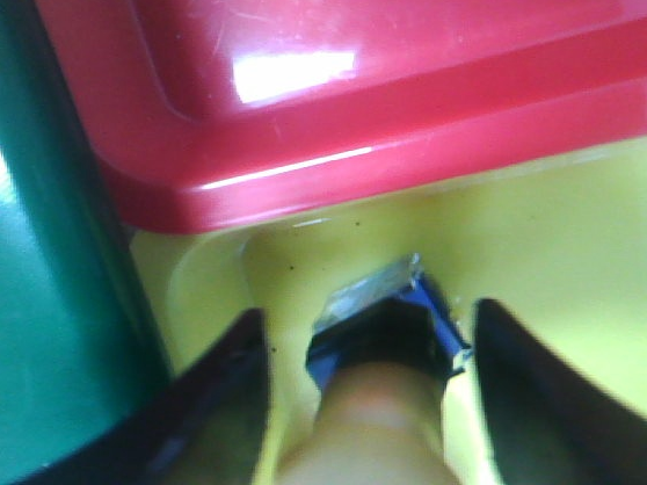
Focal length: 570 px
Horizontal move in the image needed to bring the red plastic tray at 261,73 to the adjoining yellow plastic tray at 606,246: right.
The vertical direction in the picture that takes the adjoining yellow plastic tray at 606,246 to the red plastic tray at 261,73 is up.
